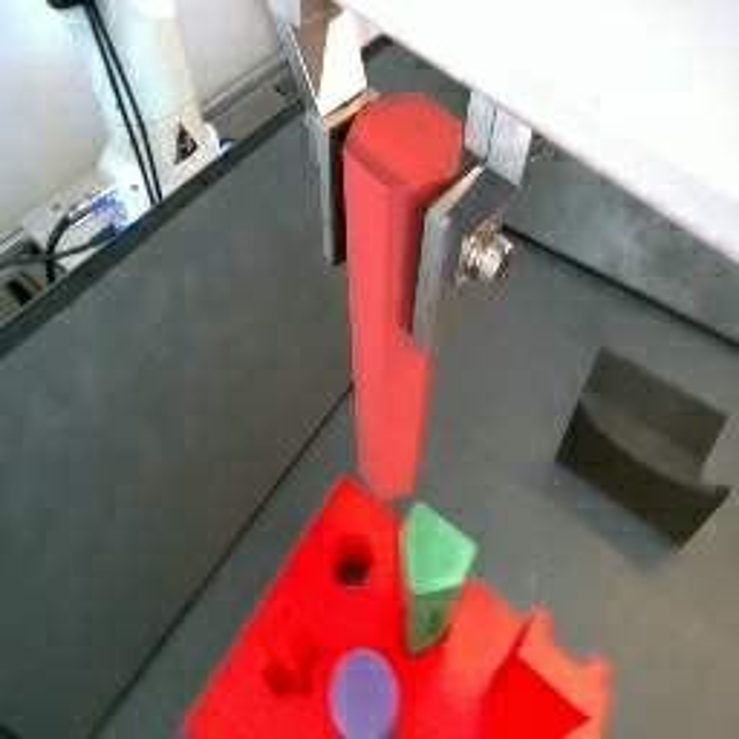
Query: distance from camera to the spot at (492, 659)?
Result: 0.320 m
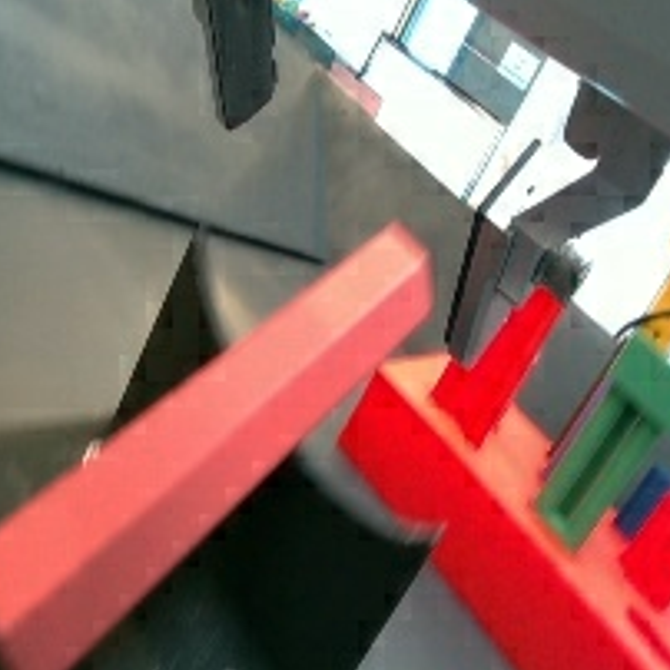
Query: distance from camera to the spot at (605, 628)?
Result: 0.273 m
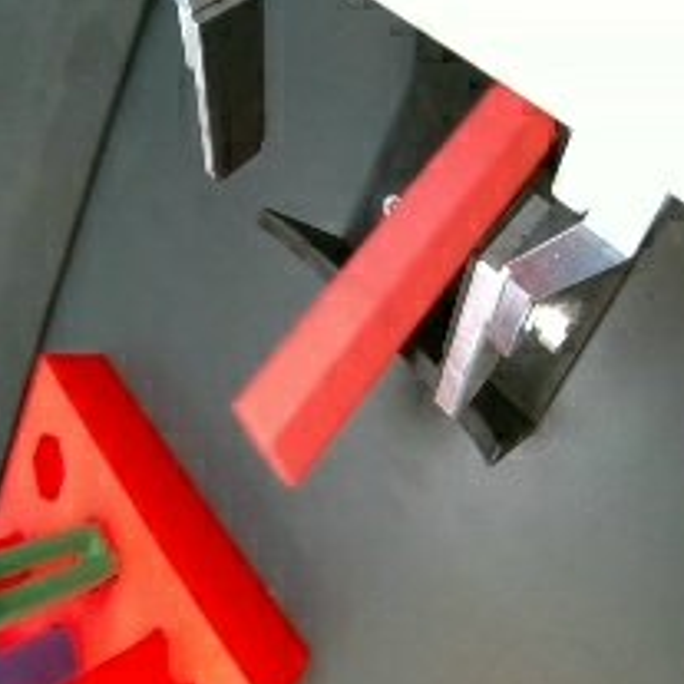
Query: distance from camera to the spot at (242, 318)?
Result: 0.319 m
